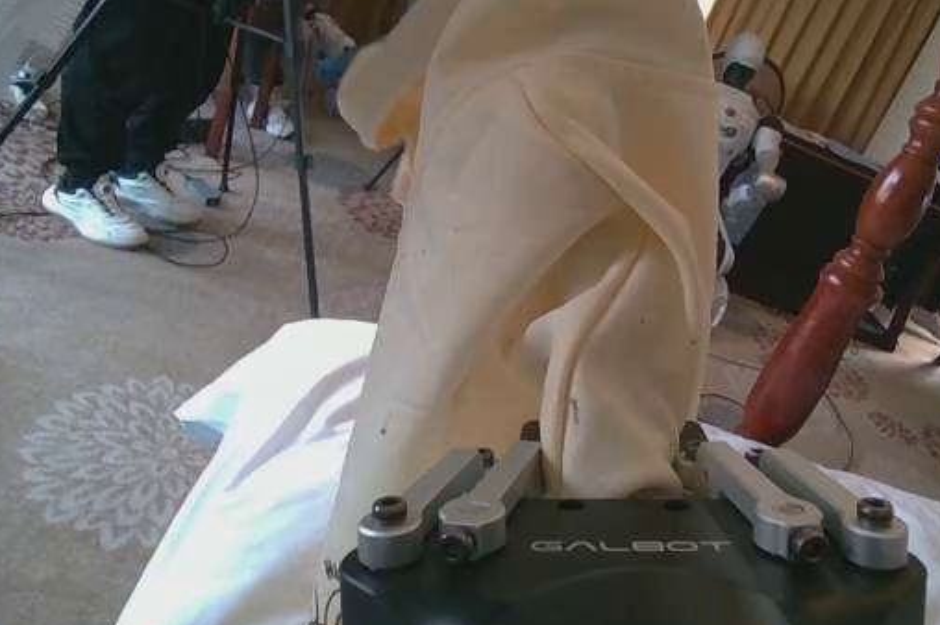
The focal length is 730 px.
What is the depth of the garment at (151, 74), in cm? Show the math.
Real size ≈ 31.8 cm
Edges: (89, 34), (198, 105)
Size in pixels = √((198 − 89)² + (105 − 34)²) = 130 px
Depth = focal length × real size / size in pixels = 730 × 31.8 / 130 = 178.6 cm
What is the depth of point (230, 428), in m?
0.677
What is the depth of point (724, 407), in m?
2.446
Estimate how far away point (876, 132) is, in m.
5.271
